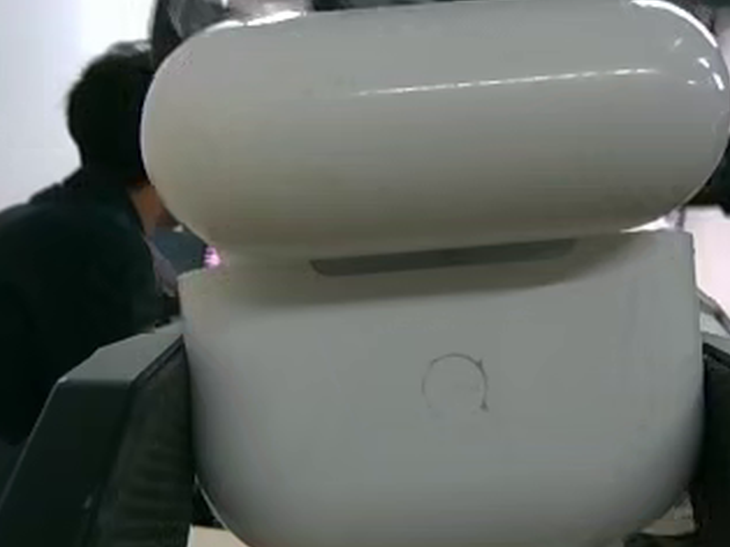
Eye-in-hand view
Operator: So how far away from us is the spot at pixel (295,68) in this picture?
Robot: ~3.2 inches.
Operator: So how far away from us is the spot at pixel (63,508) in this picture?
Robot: ~2.5 inches.
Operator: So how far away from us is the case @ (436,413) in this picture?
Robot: ~3.4 inches.
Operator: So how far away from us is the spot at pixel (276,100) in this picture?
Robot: ~3.1 inches.
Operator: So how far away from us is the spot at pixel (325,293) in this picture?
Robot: ~3.5 inches.
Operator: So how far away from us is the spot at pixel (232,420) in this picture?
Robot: ~3.5 inches.
